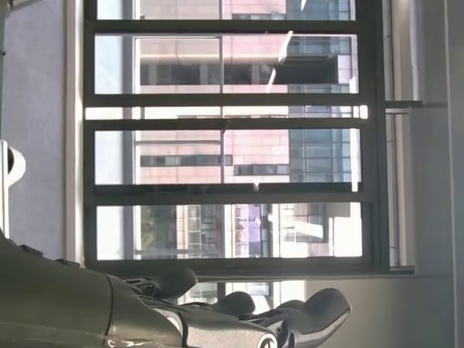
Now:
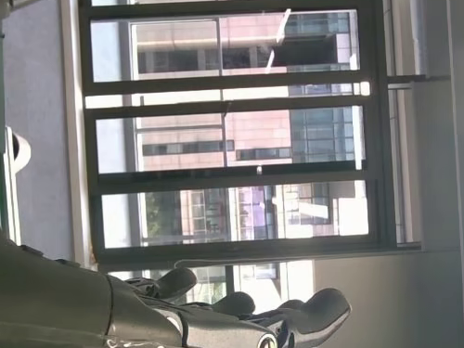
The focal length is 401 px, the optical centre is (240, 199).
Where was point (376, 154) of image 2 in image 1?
[372, 177]
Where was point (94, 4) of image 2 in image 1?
[99, 17]
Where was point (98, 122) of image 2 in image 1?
[97, 134]
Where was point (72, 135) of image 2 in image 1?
[71, 145]
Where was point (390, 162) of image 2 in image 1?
[385, 186]
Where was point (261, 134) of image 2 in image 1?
[260, 150]
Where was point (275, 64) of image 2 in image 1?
[276, 82]
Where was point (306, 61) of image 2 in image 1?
[307, 81]
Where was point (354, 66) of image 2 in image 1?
[354, 88]
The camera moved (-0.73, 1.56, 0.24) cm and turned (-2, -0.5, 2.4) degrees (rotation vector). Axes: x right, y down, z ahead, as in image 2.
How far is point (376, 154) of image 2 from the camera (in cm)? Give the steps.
Match in image 1: (372, 177)
Lens distortion: small
Corrected for the turn = (372, 177) rotated by (2, 0.5, -2.4) degrees = (375, 157)
Parallax in y = 157 - 154 = 3 px, too small to triangulate
Depth: about 208.9 cm
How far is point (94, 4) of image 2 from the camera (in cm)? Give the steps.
Match in image 1: (99, 17)
Lens distortion: small
Corrected for the turn = (99, 17) rotated by (2, 0.5, -2.4) degrees = (93, 7)
Parallax in y = 7 - 4 = 3 px, too small to triangulate
Depth: about 212.3 cm
